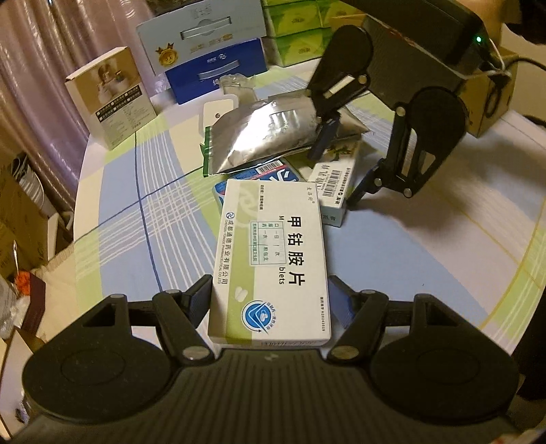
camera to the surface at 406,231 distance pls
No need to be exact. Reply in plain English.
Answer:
Judging by eye, the surface at 406,231 is 210 millimeters from the camera.
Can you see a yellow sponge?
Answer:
No.
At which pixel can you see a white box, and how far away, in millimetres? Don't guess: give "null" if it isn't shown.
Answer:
269,259, 164 millimeters
